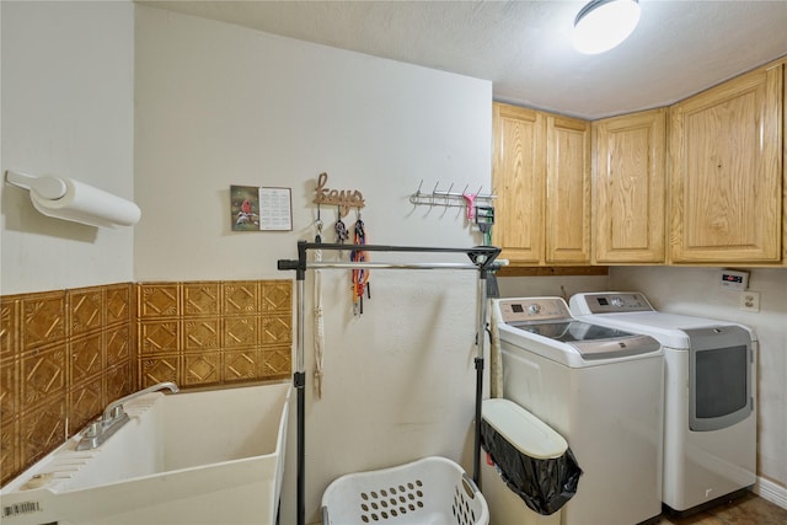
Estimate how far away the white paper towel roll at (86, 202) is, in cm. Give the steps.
Edge pixels: (32, 192), (141, 215)
Real size ~ 27.1 cm
Size in pixels = sqrt((141 - 32)**2 + (215 - 192)**2) = 111 px
Focal length ~ 290 px
Depth = focal length * real size / size in pixels = 290 * 27.1 / 111 = 70.8 cm
